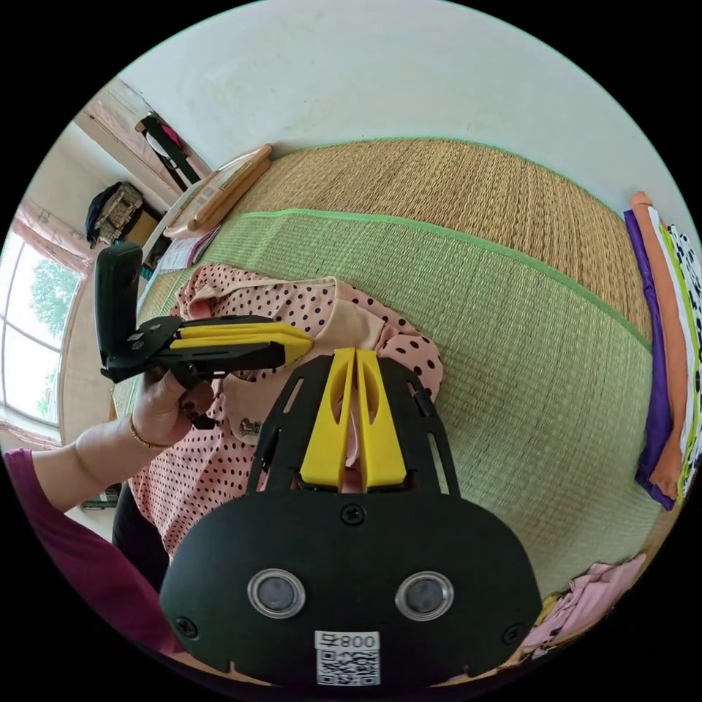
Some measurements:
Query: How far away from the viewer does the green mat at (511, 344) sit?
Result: 6.1 inches.
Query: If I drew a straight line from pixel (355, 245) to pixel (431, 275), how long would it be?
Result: 4.0 inches.
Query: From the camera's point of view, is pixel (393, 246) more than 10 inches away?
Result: No.
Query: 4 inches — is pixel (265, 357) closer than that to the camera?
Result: No.
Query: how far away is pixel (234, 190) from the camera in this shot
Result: 14.4 inches.
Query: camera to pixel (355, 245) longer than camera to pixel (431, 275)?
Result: Yes.
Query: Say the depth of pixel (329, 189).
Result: 11.1 inches.
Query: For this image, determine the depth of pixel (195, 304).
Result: 11.3 inches.
